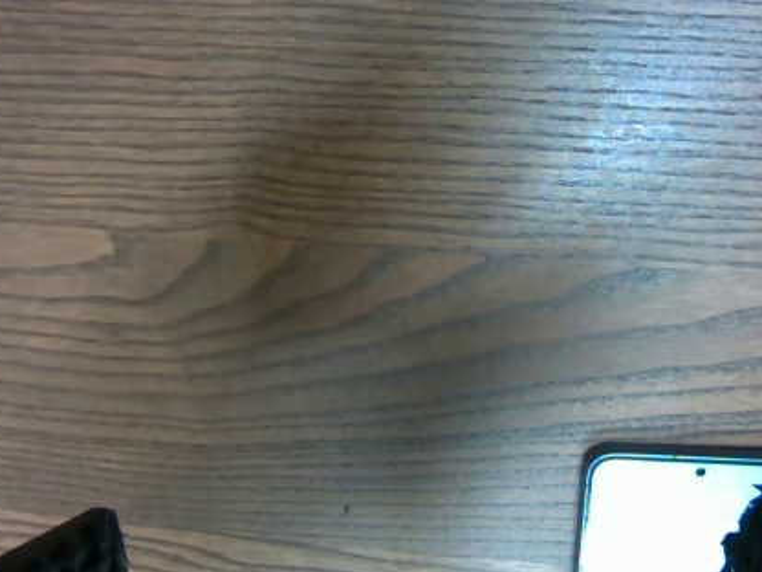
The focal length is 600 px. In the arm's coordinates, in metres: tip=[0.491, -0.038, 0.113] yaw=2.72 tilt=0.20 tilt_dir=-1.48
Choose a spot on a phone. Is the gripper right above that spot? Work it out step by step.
Phone: at (671, 494)
Where the gripper would land: (445, 335)
Offset right in the image ≈ 0.082 m
Offset up in the image ≈ -0.054 m
Image right, in the arm's axes = (cos(yaw), sin(yaw)) = (cos(2.72), sin(2.72)) = (-0.912, 0.409)
Image up, in the arm's axes = (-sin(yaw), cos(yaw)) = (-0.409, -0.912)
Move = offset right × image right + offset up × image up = 0.082 × (-0.912, 0.409) + (-0.054) × (-0.409, -0.912) = (-0.053, 0.083) m
New position = tip + move = (0.491, -0.038) + (-0.053, 0.083) = (0.438, 0.045) m
Distance to move = √((-0.053)² + 0.083²) = 0.098 m
Lined up (within 0.02 m)? 0.098 ≥ 0.02, so no
